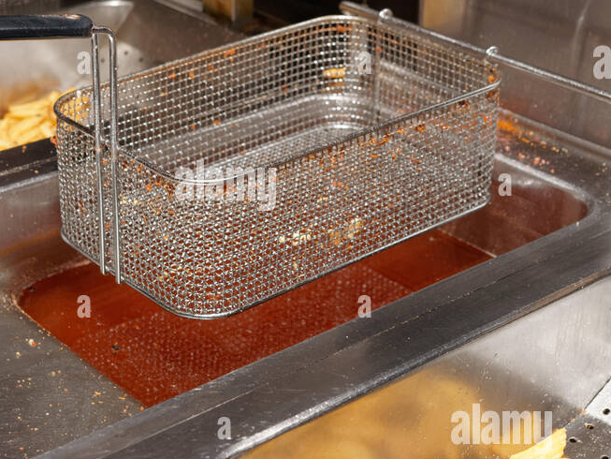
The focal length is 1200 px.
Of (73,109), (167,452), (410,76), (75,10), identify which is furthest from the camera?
(75,10)

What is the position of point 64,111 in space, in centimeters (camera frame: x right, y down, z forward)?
(-24, -12, 120)

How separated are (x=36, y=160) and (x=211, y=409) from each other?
22.2 inches

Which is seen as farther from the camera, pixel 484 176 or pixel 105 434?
pixel 484 176

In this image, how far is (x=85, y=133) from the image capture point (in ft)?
3.70

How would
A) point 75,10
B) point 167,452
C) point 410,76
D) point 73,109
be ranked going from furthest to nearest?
point 75,10 → point 410,76 → point 73,109 → point 167,452

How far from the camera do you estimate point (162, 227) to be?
111 centimetres

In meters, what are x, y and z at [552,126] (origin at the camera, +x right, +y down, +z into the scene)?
(0.31, -0.13, 1.53)

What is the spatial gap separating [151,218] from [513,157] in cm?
54

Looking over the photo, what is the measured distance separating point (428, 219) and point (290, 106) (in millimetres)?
317

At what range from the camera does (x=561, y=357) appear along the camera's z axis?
49.1 inches

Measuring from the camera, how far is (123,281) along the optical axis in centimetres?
115

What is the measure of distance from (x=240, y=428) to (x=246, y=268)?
194mm

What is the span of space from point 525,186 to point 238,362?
1.37ft

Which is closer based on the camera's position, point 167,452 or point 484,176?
point 167,452

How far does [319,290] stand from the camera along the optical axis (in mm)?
1425

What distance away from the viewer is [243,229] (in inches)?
44.5

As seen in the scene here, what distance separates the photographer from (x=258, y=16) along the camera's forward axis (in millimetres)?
1877

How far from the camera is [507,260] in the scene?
49.6 inches

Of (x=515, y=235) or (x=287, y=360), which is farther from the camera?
(x=515, y=235)

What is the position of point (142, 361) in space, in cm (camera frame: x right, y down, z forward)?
(-18, 14, 130)

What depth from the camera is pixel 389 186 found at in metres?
1.24

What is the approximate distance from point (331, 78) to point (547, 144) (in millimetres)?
283
